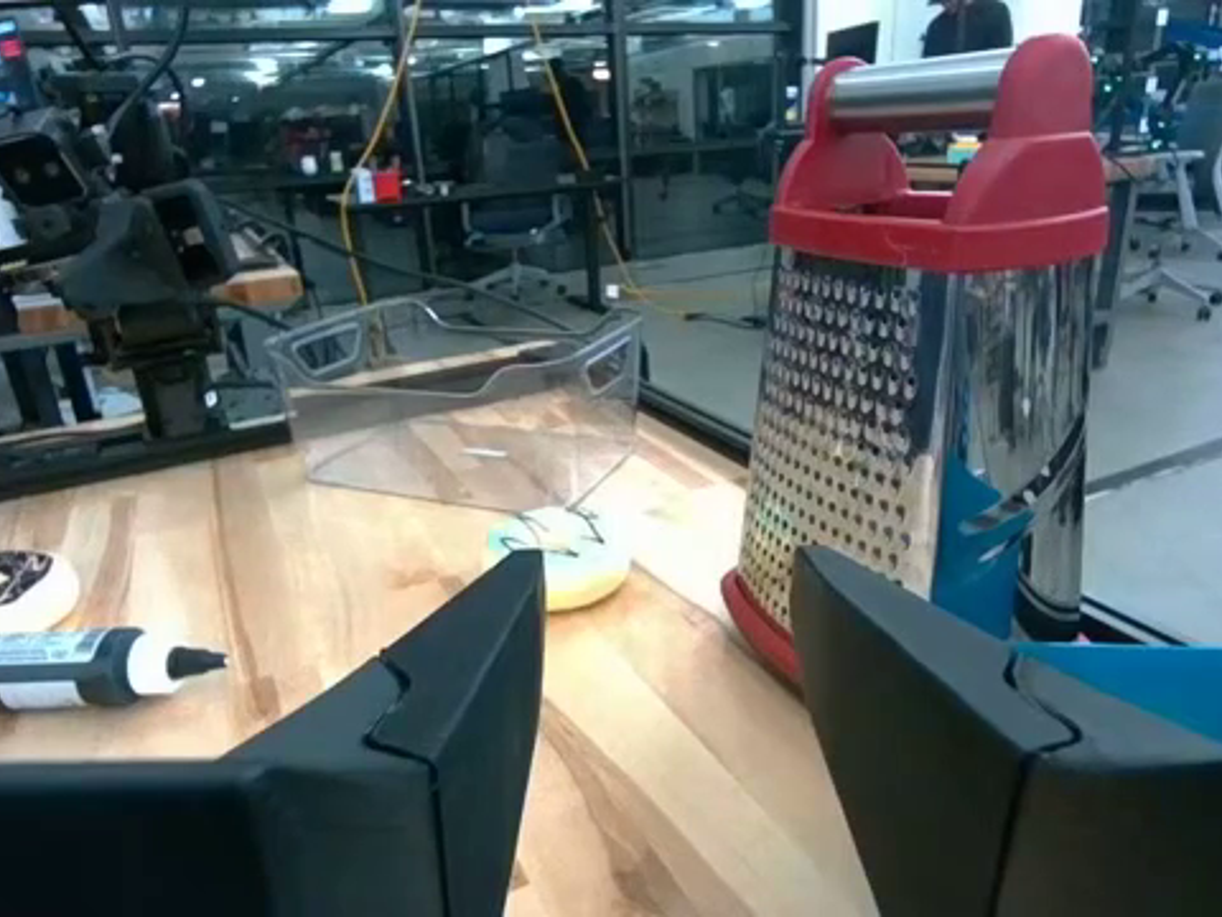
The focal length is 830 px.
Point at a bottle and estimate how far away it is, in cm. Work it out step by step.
Pixel: (47, 671)
Edges: (85, 632), (89, 703)
Apparent span = √((89 - 85)² + (703 - 632)²) = 71 px
Real span ≈ 3.3 cm
Distance from the camera = focal length × real span / apparent span = 830 × 3.3 / 71 = 38.6 cm
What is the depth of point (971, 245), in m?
0.260
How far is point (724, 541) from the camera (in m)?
0.503
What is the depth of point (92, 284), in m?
0.460
